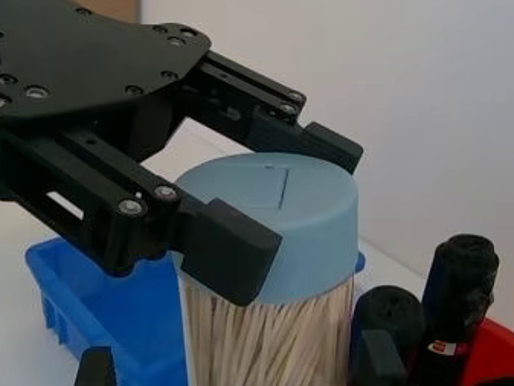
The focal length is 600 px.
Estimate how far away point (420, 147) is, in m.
0.58
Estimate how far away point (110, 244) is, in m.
0.13
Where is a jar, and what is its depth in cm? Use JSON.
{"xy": [267, 360], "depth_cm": 14.9}
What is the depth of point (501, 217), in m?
0.53
